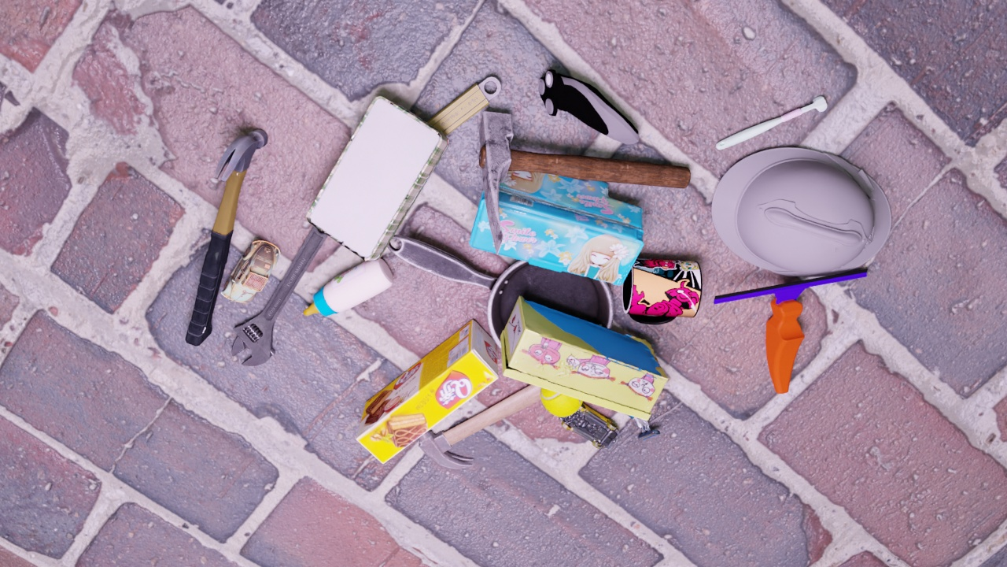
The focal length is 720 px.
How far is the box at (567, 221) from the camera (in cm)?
102.1
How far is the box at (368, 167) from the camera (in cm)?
98.9
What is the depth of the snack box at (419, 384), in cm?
109.3
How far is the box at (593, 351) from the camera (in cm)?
102.6
